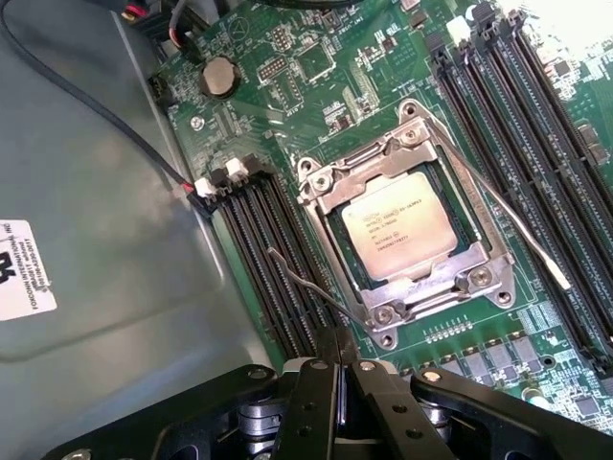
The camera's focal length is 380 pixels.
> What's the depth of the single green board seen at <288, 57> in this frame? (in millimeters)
193
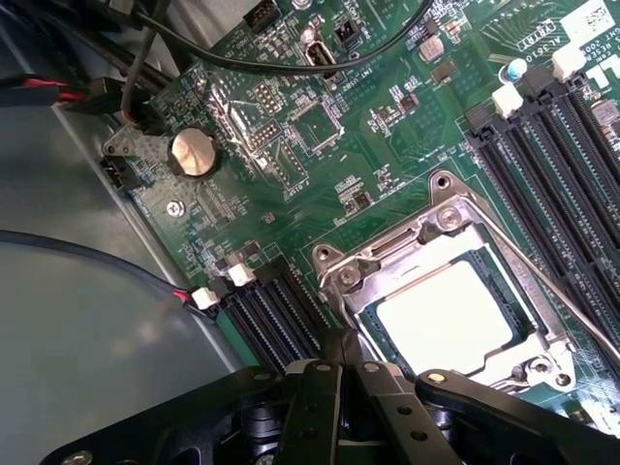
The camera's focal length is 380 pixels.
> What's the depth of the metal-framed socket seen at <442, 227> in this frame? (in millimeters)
145
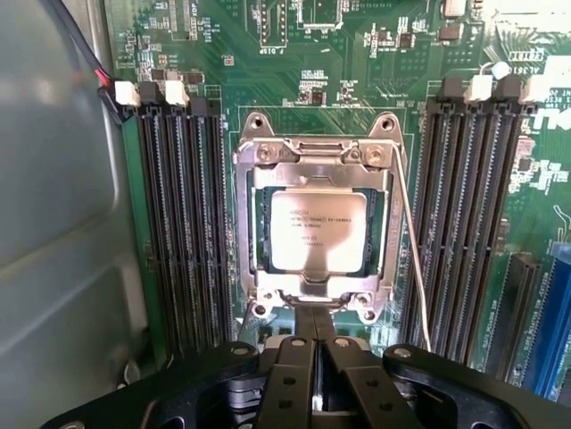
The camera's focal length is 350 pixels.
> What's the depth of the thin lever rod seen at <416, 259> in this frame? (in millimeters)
164
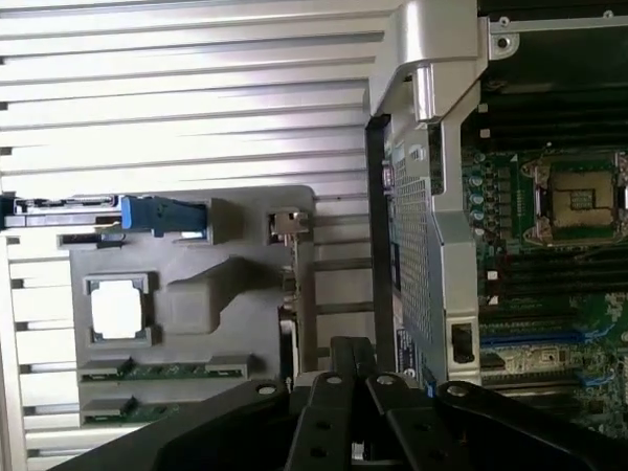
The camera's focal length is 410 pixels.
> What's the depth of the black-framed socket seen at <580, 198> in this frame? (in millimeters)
342
